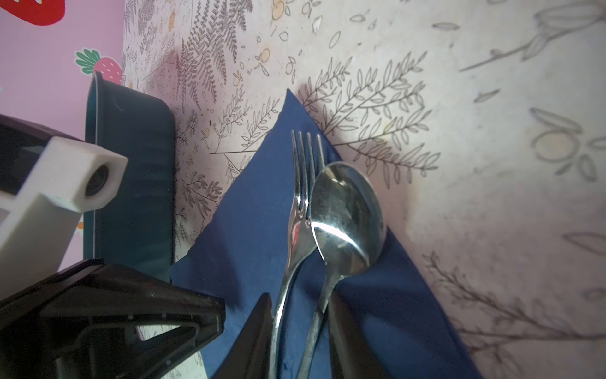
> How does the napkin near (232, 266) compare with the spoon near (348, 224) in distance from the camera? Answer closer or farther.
farther
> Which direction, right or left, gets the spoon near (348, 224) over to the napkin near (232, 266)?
left
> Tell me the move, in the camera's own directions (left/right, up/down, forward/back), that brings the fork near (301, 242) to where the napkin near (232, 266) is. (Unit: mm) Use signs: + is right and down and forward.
[-49, 28, 47]
